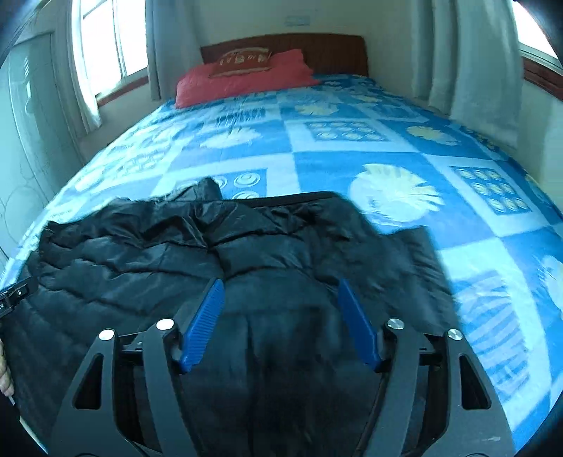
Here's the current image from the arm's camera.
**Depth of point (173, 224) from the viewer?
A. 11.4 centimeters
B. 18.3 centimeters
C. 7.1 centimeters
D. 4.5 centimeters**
B.

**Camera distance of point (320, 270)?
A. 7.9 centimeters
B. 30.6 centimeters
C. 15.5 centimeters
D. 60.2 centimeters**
C.

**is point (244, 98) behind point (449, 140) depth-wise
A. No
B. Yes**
B.

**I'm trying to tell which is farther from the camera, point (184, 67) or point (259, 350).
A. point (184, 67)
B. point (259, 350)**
A.

